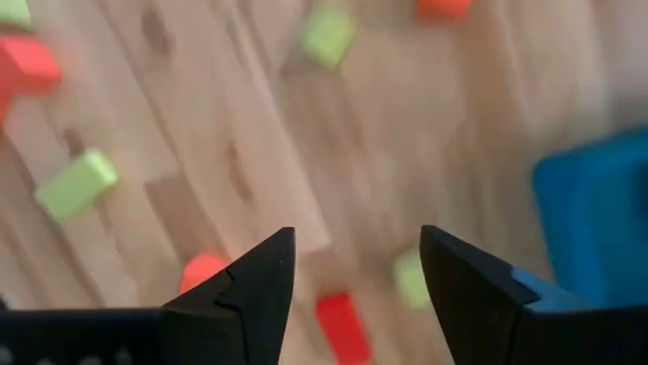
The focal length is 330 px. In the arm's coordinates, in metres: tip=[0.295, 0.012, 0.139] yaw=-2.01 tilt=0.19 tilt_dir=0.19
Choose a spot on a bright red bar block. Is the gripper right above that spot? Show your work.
Bright red bar block: pixel (340, 323)
Where the gripper would land: (366, 168)
Offset right in the image ~ -0.018 m
Offset up in the image ~ -0.131 m
Image right, in the arm's axes = (cos(yaw), sin(yaw)) = (cos(-2.01), sin(-2.01)) = (-0.425, -0.905)
Image up, in the arm's axes = (-sin(yaw), cos(yaw)) = (0.905, -0.425)
Move = offset right * image right + offset up * image up = -0.018 * (-0.425, -0.905) + (-0.131) * (0.905, -0.425) = (-0.111, 0.072) m
New position = tip + move = (0.295, 0.012) + (-0.111, 0.072) = (0.184, 0.084) m
Length of the move = sqrt((-0.111)**2 + 0.072**2) = 0.132 m
Lined up (within 0.02 m)? 0.132 >= 0.02, so no
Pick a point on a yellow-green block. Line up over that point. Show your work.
Yellow-green block: pixel (75, 188)
Where the gripper would land: (366, 168)
Offset right in the image ~ -0.230 m
Offset up in the image ~ -0.016 m
Image right, in the arm's axes = (cos(yaw), sin(yaw)) = (cos(-2.01), sin(-2.01)) = (-0.425, -0.905)
Image up, in the arm's axes = (-sin(yaw), cos(yaw)) = (0.905, -0.425)
Move = offset right * image right + offset up * image up = -0.230 * (-0.425, -0.905) + (-0.016) * (0.905, -0.425) = (0.083, 0.215) m
New position = tip + move = (0.295, 0.012) + (0.083, 0.215) = (0.378, 0.227) m
Length of the move = sqrt(0.083**2 + 0.215**2) = 0.230 m
Lined up before moving (within 0.02 m)? 0.230 >= 0.02, so no
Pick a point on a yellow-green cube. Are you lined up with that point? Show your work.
Yellow-green cube: pixel (408, 267)
Where the gripper would land: (366, 168)
Offset right in the image ~ 0.033 m
Offset up in the image ~ -0.071 m
Image right, in the arm's axes = (cos(yaw), sin(yaw)) = (cos(-2.01), sin(-2.01)) = (-0.425, -0.905)
Image up, in the arm's axes = (-sin(yaw), cos(yaw)) = (0.905, -0.425)
Move = offset right * image right + offset up * image up = 0.033 * (-0.425, -0.905) + (-0.071) * (0.905, -0.425) = (-0.078, 0.000) m
New position = tip + move = (0.295, 0.012) + (-0.078, 0.000) = (0.217, 0.012) m
Length of the move = sqrt((-0.078)**2 + 0.000**2) = 0.078 m
Lined up (within 0.02 m)? 0.078 >= 0.02, so no
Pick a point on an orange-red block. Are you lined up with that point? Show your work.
Orange-red block: pixel (30, 71)
Where the gripper would land: (366, 168)
Offset right in the image ~ -0.239 m
Offset up in the image ~ 0.070 m
Image right, in the arm's axes = (cos(yaw), sin(yaw)) = (cos(-2.01), sin(-2.01)) = (-0.425, -0.905)
Image up, in the arm's axes = (-sin(yaw), cos(yaw)) = (0.905, -0.425)
Move = offset right * image right + offset up * image up = -0.239 * (-0.425, -0.905) + 0.070 * (0.905, -0.425) = (0.165, 0.187) m
New position = tip + move = (0.295, 0.012) + (0.165, 0.187) = (0.460, 0.199) m
Length of the move = sqrt(0.165**2 + 0.187**2) = 0.249 m
Lined up (within 0.02 m)? 0.249 >= 0.02, so no
